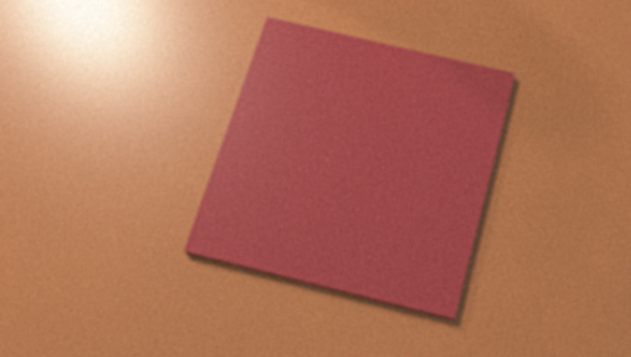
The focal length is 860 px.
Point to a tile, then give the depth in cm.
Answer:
(354,168), 27.2 cm

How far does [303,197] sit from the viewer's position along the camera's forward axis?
27.0cm

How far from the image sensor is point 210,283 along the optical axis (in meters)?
0.265

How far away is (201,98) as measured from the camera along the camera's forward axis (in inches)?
11.40

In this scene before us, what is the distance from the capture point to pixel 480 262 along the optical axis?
0.258 metres
